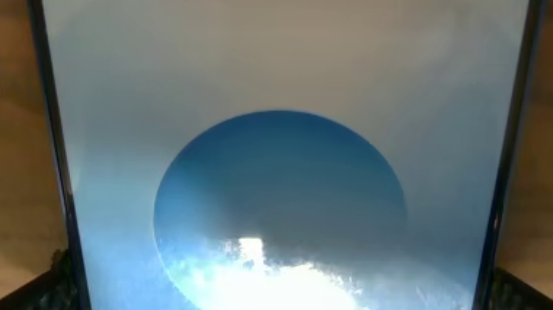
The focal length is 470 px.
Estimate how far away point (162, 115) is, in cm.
7.3
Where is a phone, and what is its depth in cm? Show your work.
Location: (284, 58)
Endpoints: (54, 153), (512, 153)
Size in the image = 512 - 54 = 458 px
Physical size ~ 7.3 cm
Depth = focal length * physical size / size in the image = 470 * 7.3 / 458 = 7.5 cm
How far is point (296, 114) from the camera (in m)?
0.07
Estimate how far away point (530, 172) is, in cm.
8.5
